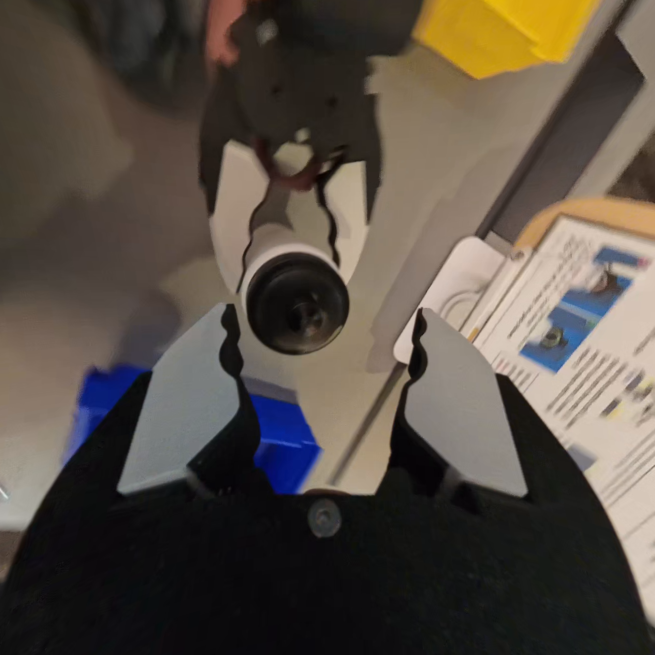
Which object, the surface at (x=195, y=185) or the surface at (x=428, y=405), has more distance to the camera? Answer in a sentence.
I think the surface at (x=195, y=185).
Answer this for the image: the surface at (x=326, y=125) closer to the camera than the surface at (x=419, y=580)? (yes/no)
No.
What's the range from the camera to the surface at (x=317, y=323), in mm? Answer in a sentence.
It's 169 millimeters away.
Give the depth of the surface at (x=139, y=323) relative to the camera. Report lengths in mm. Answer in a sentence.
The depth is 347 millimeters.
Is the surface at (x=374, y=238) less than 300 millimeters from the camera? (yes/no)
No.
